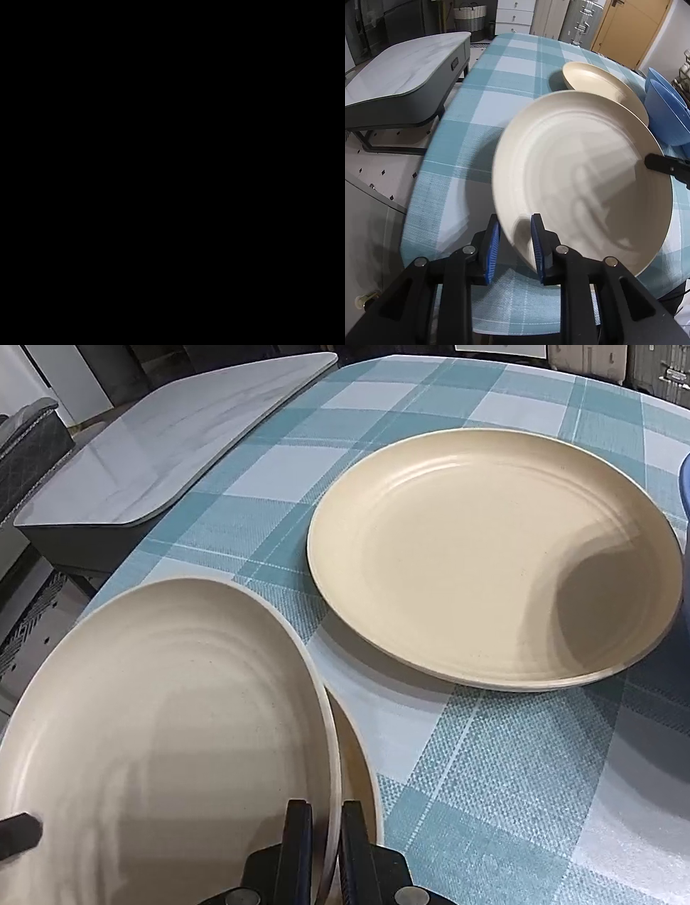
Query: how far away is the held plate @ x=159, y=728 from the camera in this shot
[cm]
Result: 17.5
Query: distance from camera to pixel x=383, y=594? [cm]
Result: 22.0
Query: Would you say pixel x=324, y=836 is behind pixel x=436, y=904, depth-wise, from the camera's view?
Result: yes
